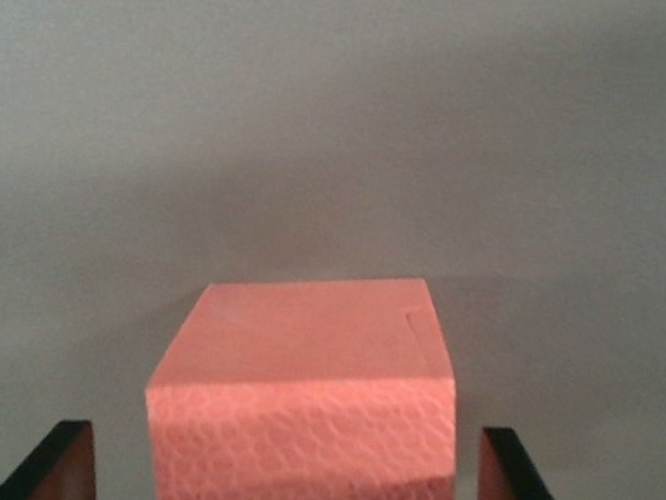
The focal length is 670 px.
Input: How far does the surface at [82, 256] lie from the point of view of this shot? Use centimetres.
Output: About 18.1 centimetres.
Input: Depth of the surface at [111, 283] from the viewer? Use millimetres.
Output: That's 185 millimetres.
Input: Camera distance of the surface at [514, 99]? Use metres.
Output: Estimated at 0.168 metres.
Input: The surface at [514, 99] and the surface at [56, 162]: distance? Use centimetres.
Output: Best guess: 11.8 centimetres.
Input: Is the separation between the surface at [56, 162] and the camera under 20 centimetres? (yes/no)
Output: Yes
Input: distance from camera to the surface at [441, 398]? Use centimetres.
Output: Somewhere near 13.1 centimetres.
